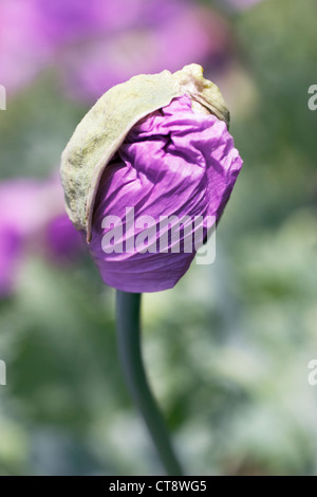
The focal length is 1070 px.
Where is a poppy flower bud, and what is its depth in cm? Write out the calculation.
Position in the image: (150, 177)
Edges: (120, 289), (178, 71)
Apparent size = √((178 - 120)² + (289 - 71)²) = 226 px
Actual size ≈ 3.0 cm
Distance from the camera = focal length · actual size / apparent size = 1070 · 3.0 / 226 = 14.2 cm
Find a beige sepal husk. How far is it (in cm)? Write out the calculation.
Position in the image: (117, 127)
Edges: (62, 184), (200, 66)
Apparent size = √((200 - 62)² + (184 - 66)²) = 182 px
Actual size ≈ 2.4 cm
Distance from the camera = focal length · actual size / apparent size = 1070 · 2.4 / 182 = 14.1 cm
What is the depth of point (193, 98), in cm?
14.2
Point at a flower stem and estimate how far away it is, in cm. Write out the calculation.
Position in the image: (140, 378)
Edges: (118, 291), (169, 475)
Apparent size = √((169 - 118)² + (475 - 291)²) = 191 px
Actual size ≈ 3.0 cm
Distance from the camera = focal length · actual size / apparent size = 1070 · 3.0 / 191 = 16.8 cm
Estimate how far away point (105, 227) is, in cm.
14.5
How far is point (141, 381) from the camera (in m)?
0.169
